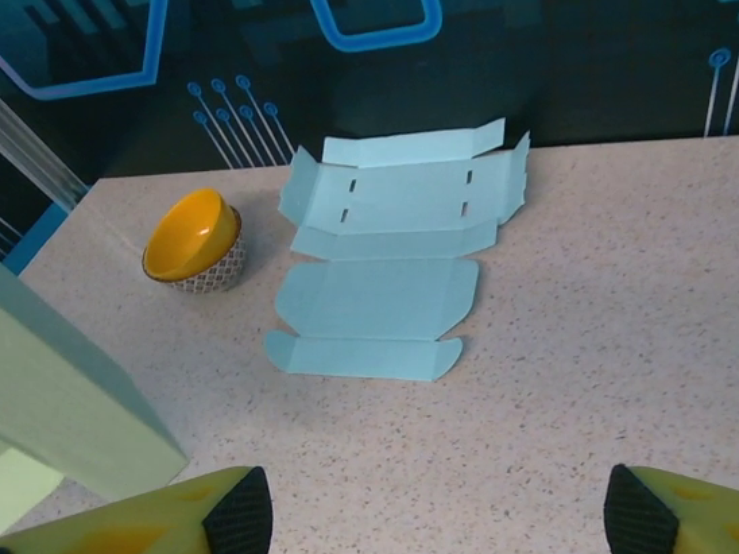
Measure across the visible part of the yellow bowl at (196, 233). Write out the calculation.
Physical span ~ 10.8 cm
Opposite edges: (153, 276), (225, 204)
Span in the image = sqrt((225 - 153)**2 + (276 - 204)**2) = 102 px
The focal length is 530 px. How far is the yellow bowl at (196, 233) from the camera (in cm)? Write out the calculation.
Distance from the camera = focal length * physical span / span in the image = 530 * 10.8 / 102 = 56.1 cm
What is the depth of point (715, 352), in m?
0.414
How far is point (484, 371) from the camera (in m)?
0.455
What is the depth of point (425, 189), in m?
0.607
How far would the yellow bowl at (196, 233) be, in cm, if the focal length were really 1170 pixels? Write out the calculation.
Distance from the camera = focal length * physical span / span in the image = 1170 * 10.8 / 102 = 123.9 cm
